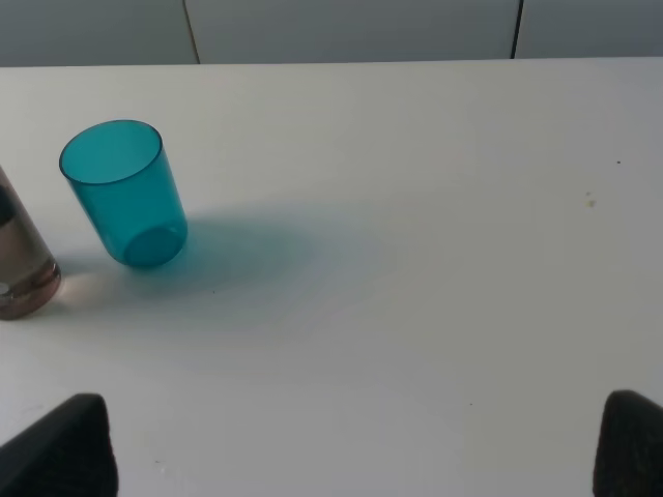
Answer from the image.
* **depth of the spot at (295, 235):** 48.2cm
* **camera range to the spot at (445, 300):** 44.0cm
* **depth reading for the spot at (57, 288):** 45.2cm
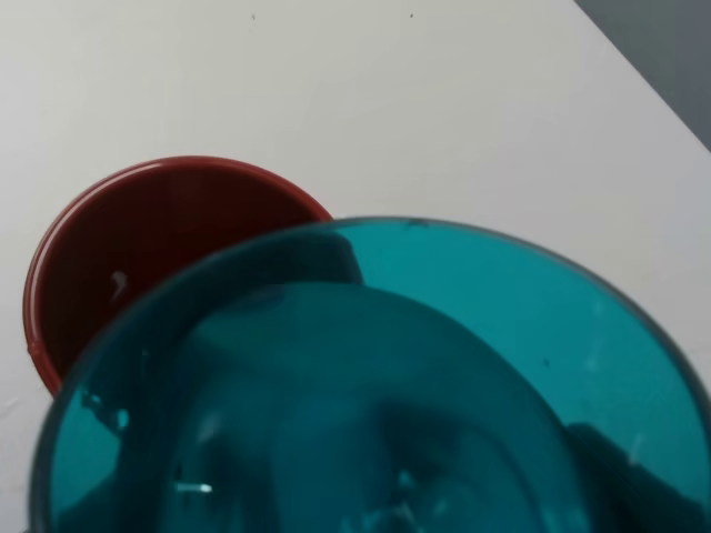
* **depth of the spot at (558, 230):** 30.4cm
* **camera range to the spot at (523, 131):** 32.0cm
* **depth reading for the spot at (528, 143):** 31.8cm
